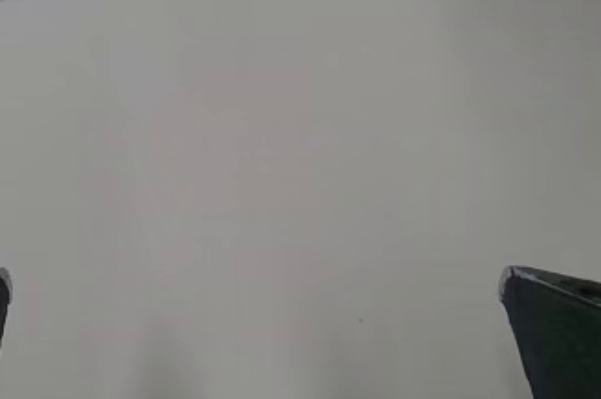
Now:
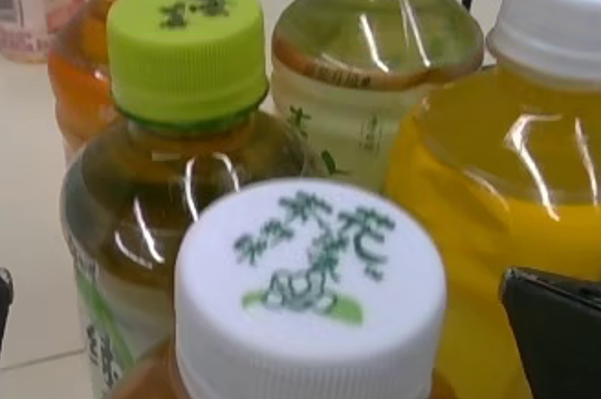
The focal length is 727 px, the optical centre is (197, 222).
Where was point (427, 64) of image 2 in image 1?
out of view
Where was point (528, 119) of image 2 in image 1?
out of view
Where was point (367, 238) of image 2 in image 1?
out of view
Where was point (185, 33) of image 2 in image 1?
out of view
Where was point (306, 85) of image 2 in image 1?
out of view
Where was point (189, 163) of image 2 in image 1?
out of view
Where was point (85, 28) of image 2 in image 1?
out of view
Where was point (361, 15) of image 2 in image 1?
out of view
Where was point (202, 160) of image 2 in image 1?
out of view
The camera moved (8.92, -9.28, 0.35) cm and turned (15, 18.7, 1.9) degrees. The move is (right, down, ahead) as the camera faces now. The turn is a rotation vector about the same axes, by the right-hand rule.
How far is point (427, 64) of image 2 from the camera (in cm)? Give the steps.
In image 1: out of view, so can't triangulate
Depth ≈ 19.3 cm
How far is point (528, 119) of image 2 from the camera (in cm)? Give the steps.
In image 1: out of view, so can't triangulate
Depth ≈ 14.5 cm
